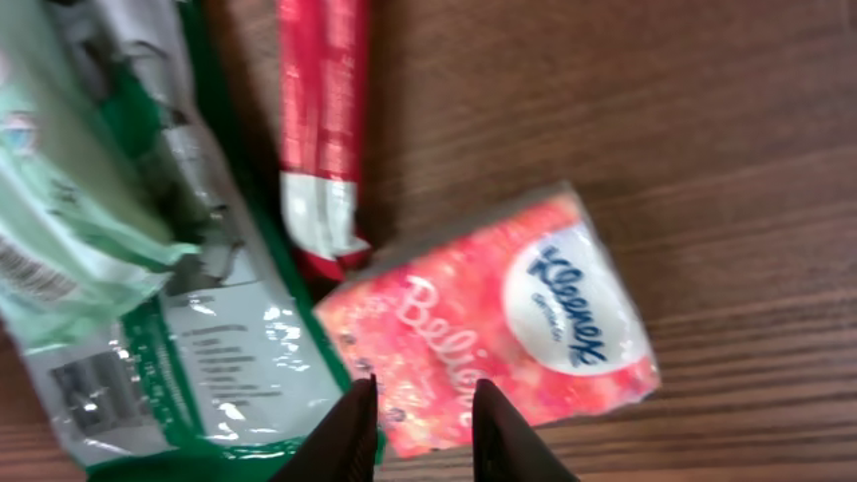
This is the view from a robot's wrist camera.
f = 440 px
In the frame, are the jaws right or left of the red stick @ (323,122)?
right
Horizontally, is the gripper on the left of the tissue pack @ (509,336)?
yes
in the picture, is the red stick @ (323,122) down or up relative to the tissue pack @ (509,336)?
up
